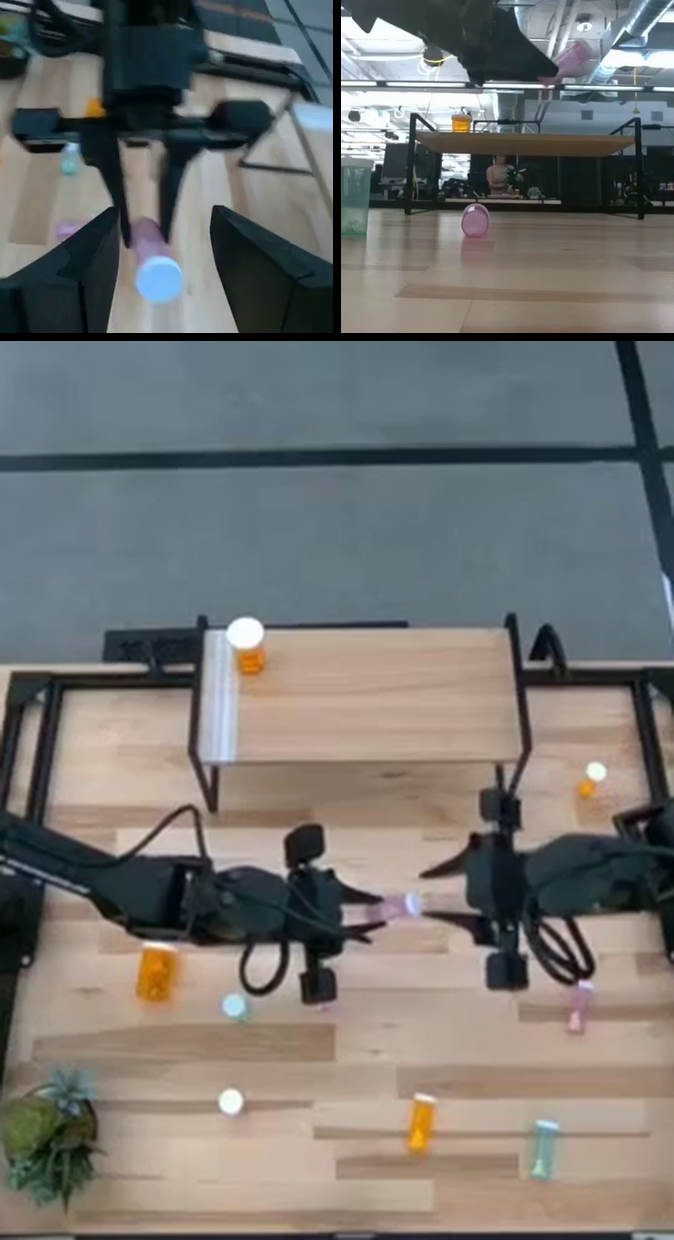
To line up on the cap at x=159, y=279, the camera view shows the gripper should go down.
The remaining forward travel before the fingers are even with the cap at x=159, y=279 is 38 millimetres.
